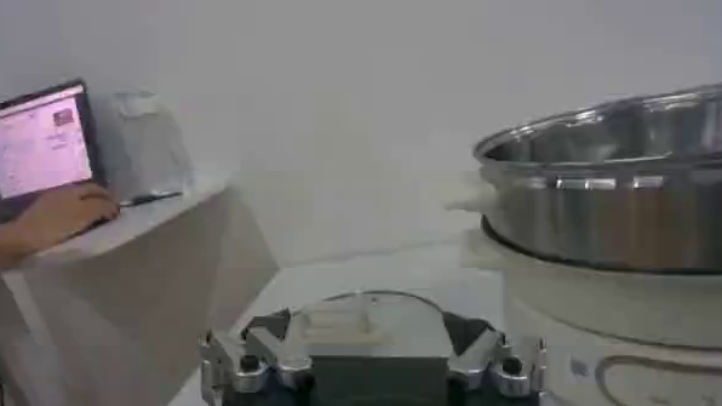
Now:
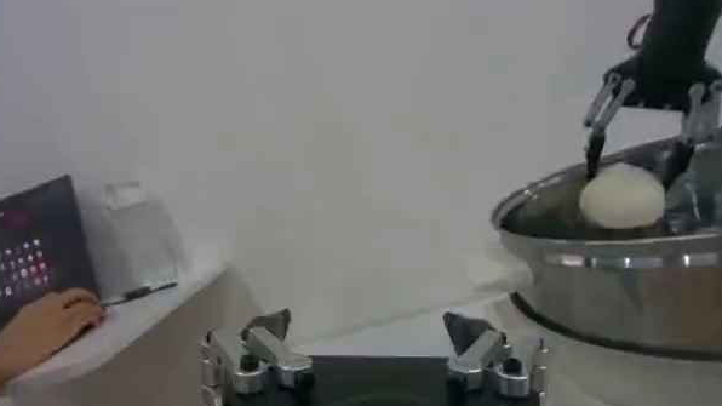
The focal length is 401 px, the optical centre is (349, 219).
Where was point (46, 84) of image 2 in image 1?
out of view
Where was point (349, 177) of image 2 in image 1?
[356, 106]
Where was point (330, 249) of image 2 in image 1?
[331, 176]
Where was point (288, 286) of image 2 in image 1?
[288, 208]
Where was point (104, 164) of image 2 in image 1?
[117, 69]
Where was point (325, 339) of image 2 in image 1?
[318, 262]
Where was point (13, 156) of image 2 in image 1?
[28, 53]
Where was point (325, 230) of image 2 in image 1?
[328, 157]
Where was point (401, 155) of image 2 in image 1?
[410, 89]
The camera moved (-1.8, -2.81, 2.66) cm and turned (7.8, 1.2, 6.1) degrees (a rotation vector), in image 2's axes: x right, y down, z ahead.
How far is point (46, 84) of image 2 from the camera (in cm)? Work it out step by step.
Same point in image 1: out of view, so can't triangulate
Depth ≈ 75.6 cm
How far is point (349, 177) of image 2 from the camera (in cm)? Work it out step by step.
Same point in image 1: (356, 106)
Lens distortion: small
Corrected for the turn = (356, 106) rotated by (-7.8, -1.2, -6.1) degrees = (339, 163)
Shift in y = 163 − 177 = -14 px
Pixels from centre = 163 − 219 = -56 px
Depth = (focal length × move down − pixels from centre × move ahead) ÷ shift = (401 × (-2.81) − (-56) × 2.66) ÷ (-14) = (-1126.81 − (-148.96)) ÷ (-14) = -977.85 ÷ (-14) = 69.8 cm
